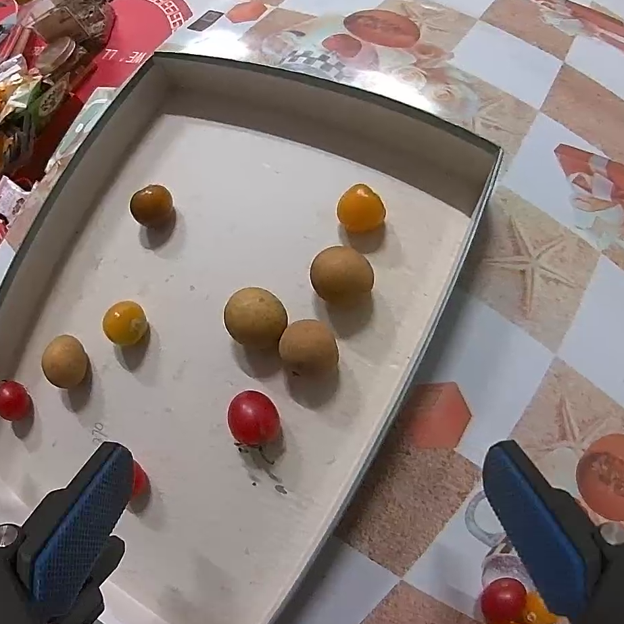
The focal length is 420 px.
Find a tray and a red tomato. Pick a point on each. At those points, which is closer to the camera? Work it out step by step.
Tray: pixel (255, 151), depth: about 21.0 cm
Red tomato: pixel (251, 414), depth: about 16.5 cm
Compare the depths: 16.5 < 21.0
Answer: red tomato
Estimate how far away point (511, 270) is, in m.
0.181
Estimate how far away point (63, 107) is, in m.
0.437
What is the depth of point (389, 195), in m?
0.195
